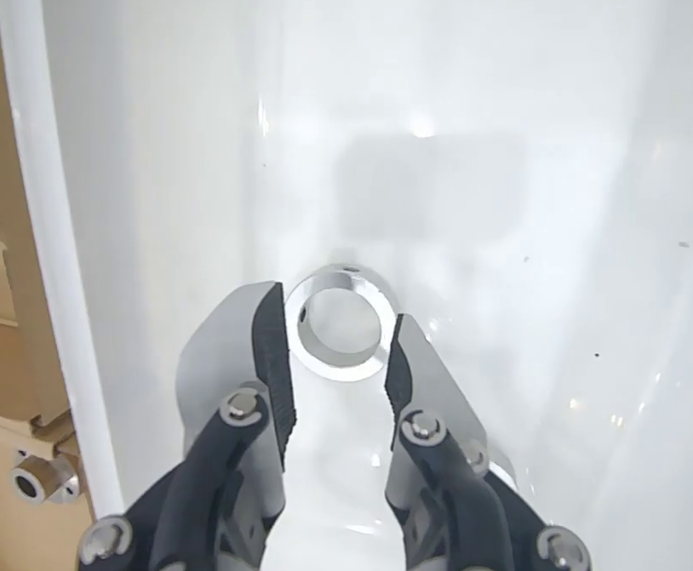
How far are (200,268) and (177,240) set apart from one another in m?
0.017

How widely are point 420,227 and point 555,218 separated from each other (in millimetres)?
49

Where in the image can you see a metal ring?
(340,329)

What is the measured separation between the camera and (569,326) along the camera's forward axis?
16.4cm

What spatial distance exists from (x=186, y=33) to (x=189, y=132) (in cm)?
3.7

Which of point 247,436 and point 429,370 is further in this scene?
point 429,370

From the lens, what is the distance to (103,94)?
0.180 metres

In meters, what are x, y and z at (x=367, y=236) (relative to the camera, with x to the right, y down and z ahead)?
(0.009, -0.020, 0.173)

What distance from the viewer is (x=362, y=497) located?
20.9 centimetres

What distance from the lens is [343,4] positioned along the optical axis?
0.155m

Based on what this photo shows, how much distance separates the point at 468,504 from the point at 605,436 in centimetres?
13.8

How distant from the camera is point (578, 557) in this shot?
6.8cm

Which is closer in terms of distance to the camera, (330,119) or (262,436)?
(262,436)

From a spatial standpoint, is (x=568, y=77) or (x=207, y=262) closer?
(x=568, y=77)

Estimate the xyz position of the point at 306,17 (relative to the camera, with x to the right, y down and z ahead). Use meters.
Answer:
(-0.015, -0.100, 0.158)

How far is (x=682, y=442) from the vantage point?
0.166 m

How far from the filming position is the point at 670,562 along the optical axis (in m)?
0.182

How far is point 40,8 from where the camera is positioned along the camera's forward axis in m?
0.172
